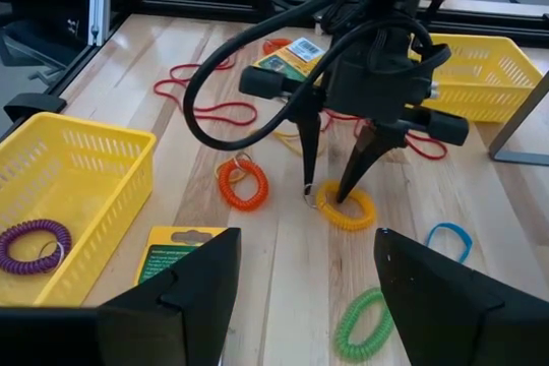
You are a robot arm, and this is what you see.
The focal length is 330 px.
(1) If the camera were level and pointing due south, would the purple coil located at (45, 264) be toward the east or west?
Solution: East.
(2) If your gaze crosses the photo side to side and lands on the green coil located at (359, 352) later than the orange coil located at (248, 204), which edge is it heading toward, right or left?
Solution: Right.
(3) In a horizontally flipped copy of this photo, which side would the orange coil located at (248, 204) be on compared with the green coil located at (359, 352), right or left?
Solution: Right.
(4) Would pushing the purple coil located at (45, 264) toward the gripper mean moving it rightward in the camera's view?
Solution: Yes.
